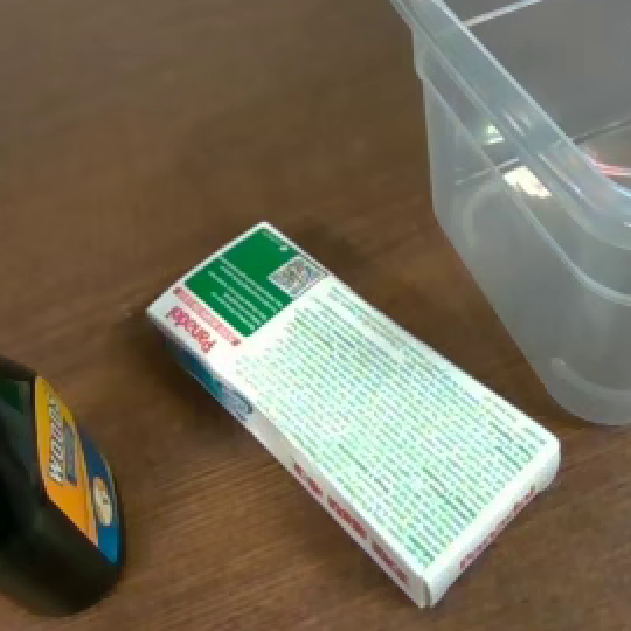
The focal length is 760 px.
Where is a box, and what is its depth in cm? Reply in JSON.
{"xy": [414, 454], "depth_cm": 19.8}
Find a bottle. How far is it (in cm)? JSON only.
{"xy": [1, 475], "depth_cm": 16.4}
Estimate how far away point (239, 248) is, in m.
0.249
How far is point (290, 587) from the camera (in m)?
0.209
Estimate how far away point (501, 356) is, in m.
0.243
